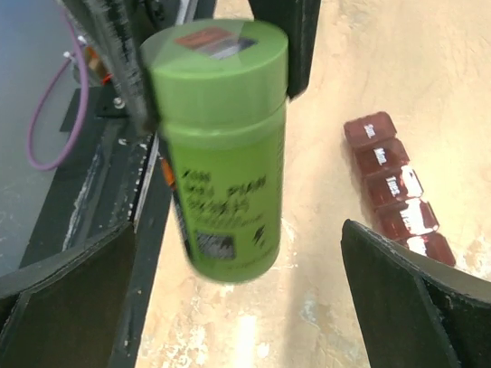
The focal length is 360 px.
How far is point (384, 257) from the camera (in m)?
0.10
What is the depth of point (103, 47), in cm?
11.1
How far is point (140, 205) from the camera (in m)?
0.36
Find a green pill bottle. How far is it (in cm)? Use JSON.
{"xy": [218, 71], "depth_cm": 9.9}
